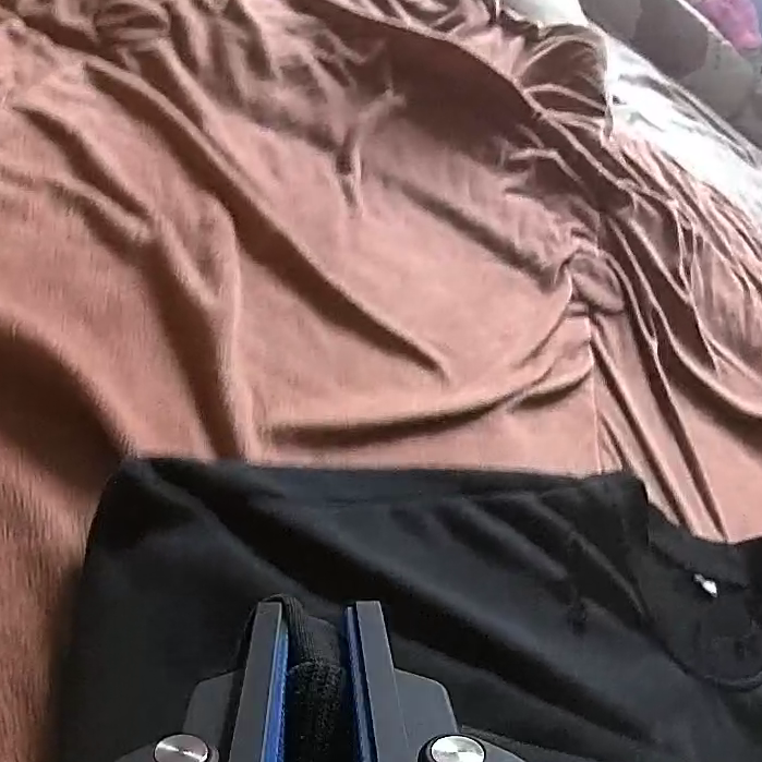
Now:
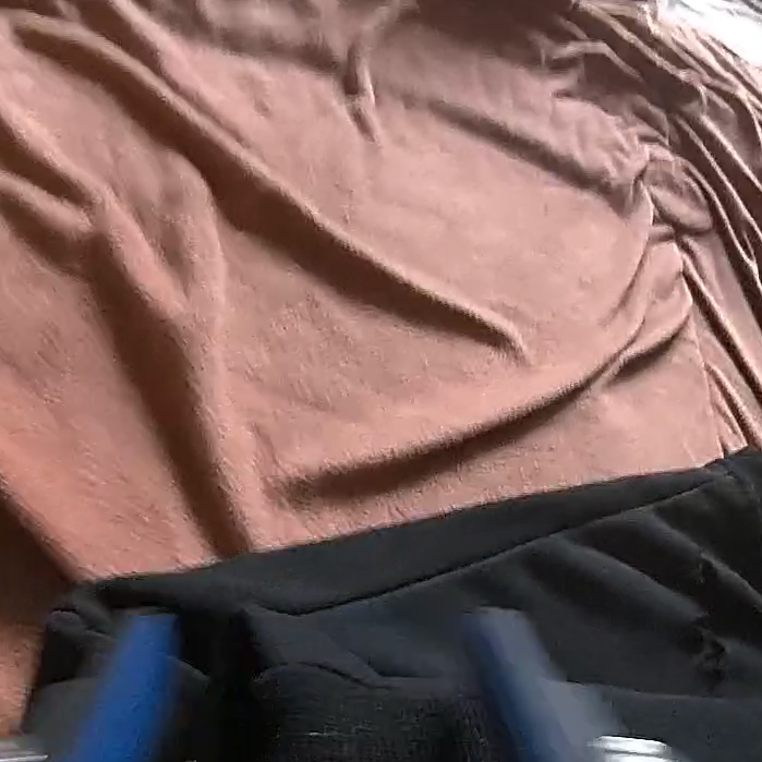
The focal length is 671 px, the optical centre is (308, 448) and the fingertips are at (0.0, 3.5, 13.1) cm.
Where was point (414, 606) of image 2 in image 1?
[356, 519]
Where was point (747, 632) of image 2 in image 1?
[607, 601]
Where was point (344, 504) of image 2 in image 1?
[310, 449]
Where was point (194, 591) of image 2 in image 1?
[213, 475]
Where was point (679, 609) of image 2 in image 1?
[551, 569]
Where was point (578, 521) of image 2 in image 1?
[477, 491]
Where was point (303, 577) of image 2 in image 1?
[285, 481]
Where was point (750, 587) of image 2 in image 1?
[612, 568]
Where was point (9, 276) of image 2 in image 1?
[84, 257]
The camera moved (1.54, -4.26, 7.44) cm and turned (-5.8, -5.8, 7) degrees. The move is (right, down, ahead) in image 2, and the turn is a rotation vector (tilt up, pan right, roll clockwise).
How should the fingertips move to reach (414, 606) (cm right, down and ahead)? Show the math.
Same point in image 1: (356, 519)
Lens distortion: small
Corrected for the turn = (356, 519) rotated by (5.8, 5.8, -7) degrees = (429, 441)
Shift in y = 441 − 606 = -165 px
Pixels from centre = 441 − 448 = -7 px
Depth = (focal length × move down − pixels from centre × move ahead) / shift = (671 × (-4.26) − (-7) × 7.44) / (-165) = (-2858.46 − (-52.08)) / (-165) = -2806.38 / (-165) = 17.0 cm
Right of the camera ≈ 2.8 cm
Down from the camera ≈ 4.1 cm
From the fingertips = (right, down, depth) − fingertips = (2.8, 4.1, 17.0) − (0.0, 3.5, 13.1) = (2.8, 0.6, 3.9) cm
If I closed now, would that point be between the fingertips? no
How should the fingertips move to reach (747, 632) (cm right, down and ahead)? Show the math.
Same point in image 1: (607, 601)
Lens distortion: too large to triangulate
Depth by eye ≈ 19.2 cm
Right of the camera ≈ 15.3 cm
Down from the camera ≈ 6.4 cm
From the fingertips = (right, down, depth) − fingertips = (15.3, 6.4, 19.2) − (0.0, 3.5, 13.1) = (15.3, 2.9, 6.1) cm
If I closed now, would that point be between the fingertips? no
